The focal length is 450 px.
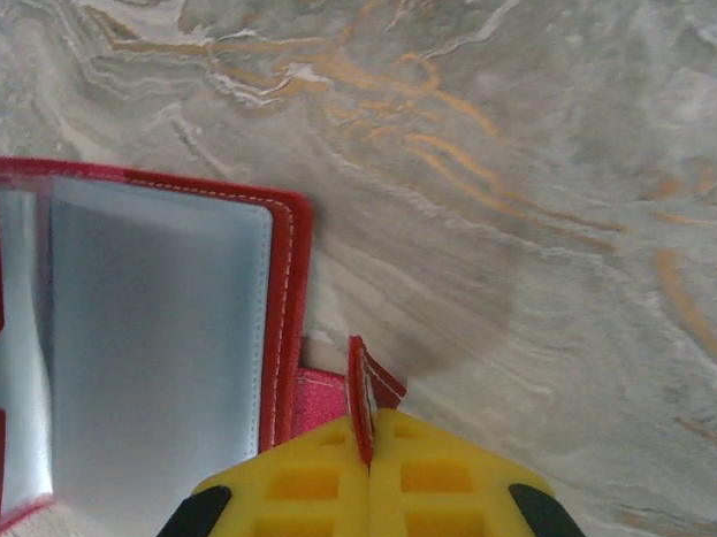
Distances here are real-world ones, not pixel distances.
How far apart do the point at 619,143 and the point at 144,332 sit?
11.0 cm

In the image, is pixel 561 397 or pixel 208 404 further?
pixel 208 404

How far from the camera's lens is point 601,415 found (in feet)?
0.270

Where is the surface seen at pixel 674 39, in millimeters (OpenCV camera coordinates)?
(50, -36, 70)

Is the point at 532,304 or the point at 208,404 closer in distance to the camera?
the point at 532,304

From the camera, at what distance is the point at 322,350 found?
0.344 ft

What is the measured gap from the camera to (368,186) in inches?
3.73

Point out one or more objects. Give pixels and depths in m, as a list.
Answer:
- card holder (155, 335): 0.109 m

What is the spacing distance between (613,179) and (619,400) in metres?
0.040

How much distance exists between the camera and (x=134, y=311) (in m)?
0.111

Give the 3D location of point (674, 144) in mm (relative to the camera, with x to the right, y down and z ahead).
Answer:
(52, -20, 72)

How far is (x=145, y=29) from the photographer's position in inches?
4.44

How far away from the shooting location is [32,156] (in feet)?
0.448

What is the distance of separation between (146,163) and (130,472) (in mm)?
85

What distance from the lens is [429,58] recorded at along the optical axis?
3.38 inches

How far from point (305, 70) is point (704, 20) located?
0.071 meters

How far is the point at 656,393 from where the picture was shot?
7.8 cm
